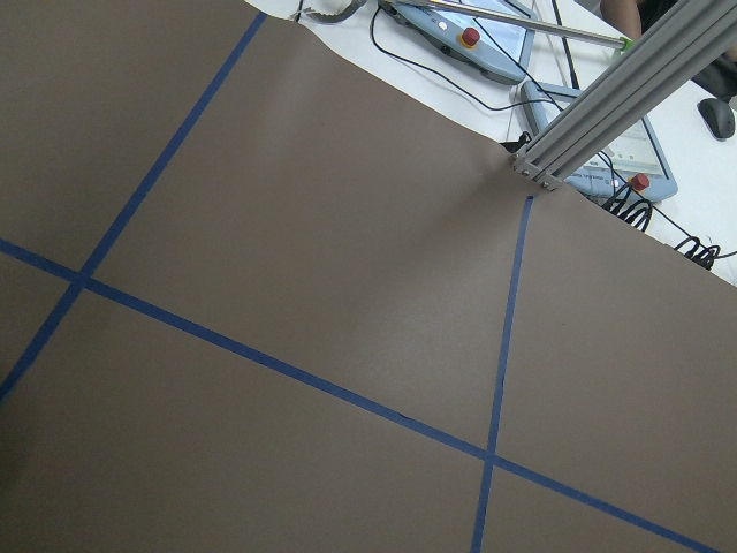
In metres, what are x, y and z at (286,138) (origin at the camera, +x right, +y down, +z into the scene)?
(-0.089, -0.152, 0.576)

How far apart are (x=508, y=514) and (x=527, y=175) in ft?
1.361

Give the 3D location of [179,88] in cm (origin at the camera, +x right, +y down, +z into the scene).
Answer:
(-19.5, -19.6, 54.9)

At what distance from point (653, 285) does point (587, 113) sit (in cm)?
26.9

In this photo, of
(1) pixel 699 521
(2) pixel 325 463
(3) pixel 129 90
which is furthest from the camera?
(1) pixel 699 521

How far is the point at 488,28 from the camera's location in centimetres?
95.0

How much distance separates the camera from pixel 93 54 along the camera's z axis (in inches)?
20.62

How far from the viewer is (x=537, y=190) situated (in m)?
0.705

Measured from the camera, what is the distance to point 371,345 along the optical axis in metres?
0.516

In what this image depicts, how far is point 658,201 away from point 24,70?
0.959 meters

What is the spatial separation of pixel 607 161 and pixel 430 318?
1.876 feet

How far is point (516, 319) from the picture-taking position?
1.976 feet

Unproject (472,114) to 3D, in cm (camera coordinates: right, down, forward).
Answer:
(17.1, -27.3, 88.6)

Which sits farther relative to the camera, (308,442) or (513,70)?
(513,70)

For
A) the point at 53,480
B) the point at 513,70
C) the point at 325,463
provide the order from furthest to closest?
the point at 513,70 → the point at 325,463 → the point at 53,480

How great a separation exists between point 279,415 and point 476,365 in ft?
0.703

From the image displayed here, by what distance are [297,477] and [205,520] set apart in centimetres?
7.7

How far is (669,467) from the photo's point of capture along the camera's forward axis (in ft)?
1.983

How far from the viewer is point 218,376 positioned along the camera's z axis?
0.446 meters

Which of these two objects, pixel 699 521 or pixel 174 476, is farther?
pixel 699 521

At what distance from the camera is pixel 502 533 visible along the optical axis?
1.609ft

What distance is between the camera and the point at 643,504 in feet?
1.865
